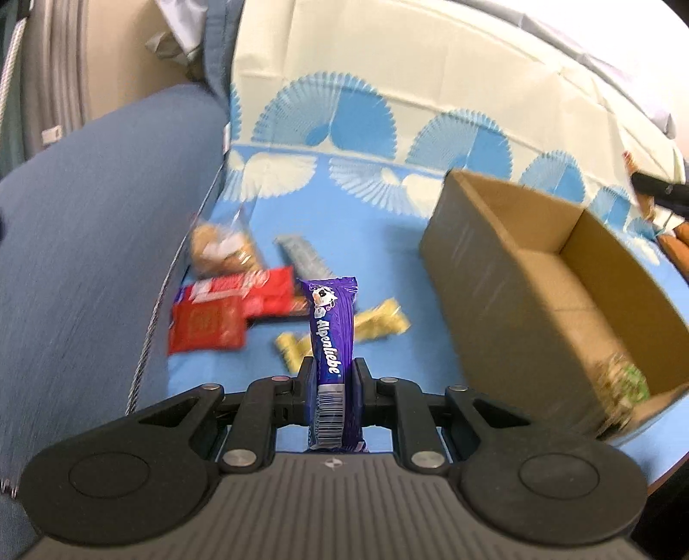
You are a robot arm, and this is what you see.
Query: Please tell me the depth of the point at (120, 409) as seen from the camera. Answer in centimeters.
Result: The depth is 16.5 cm.
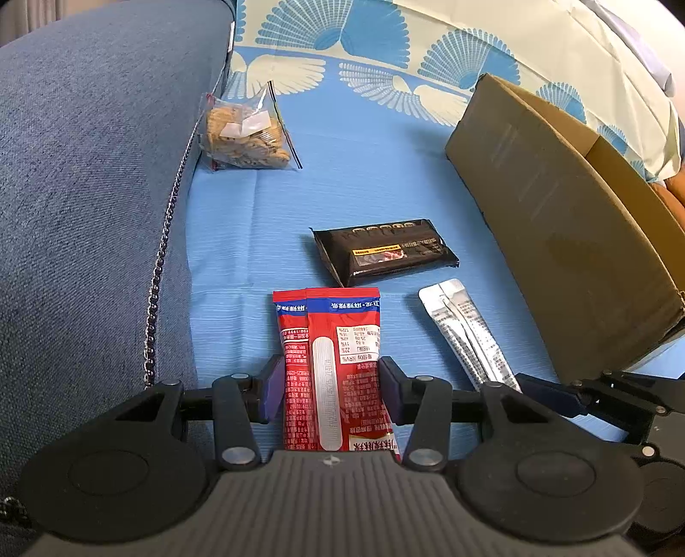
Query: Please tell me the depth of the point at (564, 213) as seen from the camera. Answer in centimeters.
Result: The depth is 20.8 cm.
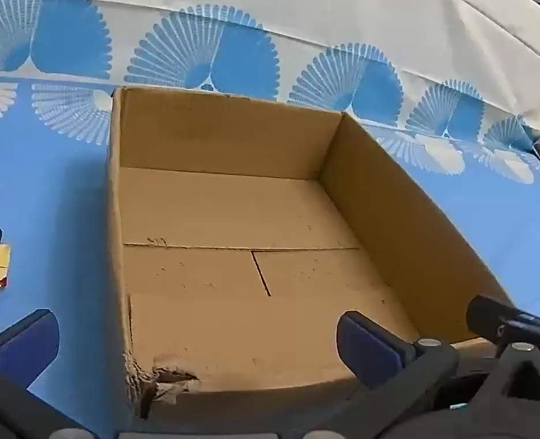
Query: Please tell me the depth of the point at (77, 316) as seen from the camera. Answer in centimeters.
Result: The depth is 33.0 cm.
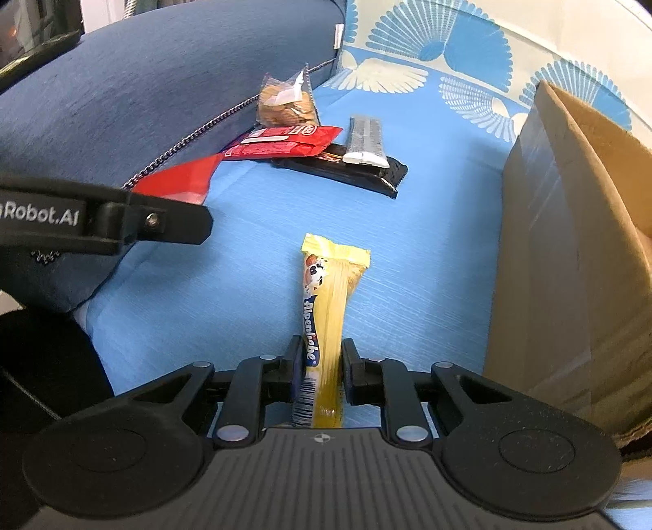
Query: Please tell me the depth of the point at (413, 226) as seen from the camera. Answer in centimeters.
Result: The depth is 24.0 cm.
